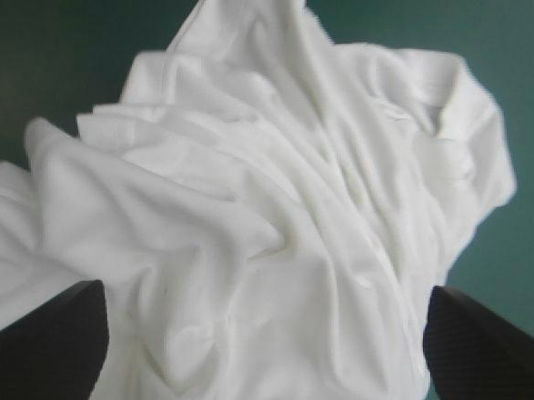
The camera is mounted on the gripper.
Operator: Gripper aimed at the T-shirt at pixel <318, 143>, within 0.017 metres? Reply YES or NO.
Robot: NO
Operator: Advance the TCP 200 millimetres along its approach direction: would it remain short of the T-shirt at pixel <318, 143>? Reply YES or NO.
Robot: NO
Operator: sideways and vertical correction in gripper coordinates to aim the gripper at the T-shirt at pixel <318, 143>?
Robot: right: 0.025 metres, then up: 0.023 metres
